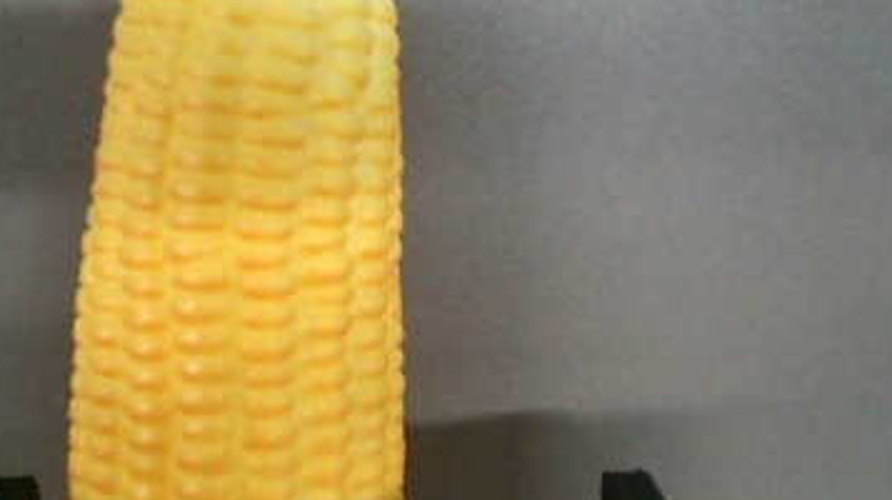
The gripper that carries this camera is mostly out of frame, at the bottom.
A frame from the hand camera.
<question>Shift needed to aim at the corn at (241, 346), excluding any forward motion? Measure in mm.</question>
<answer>You'd go 8 mm to the left and 38 mm up.</answer>
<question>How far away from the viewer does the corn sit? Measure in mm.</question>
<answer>The depth is 123 mm.</answer>
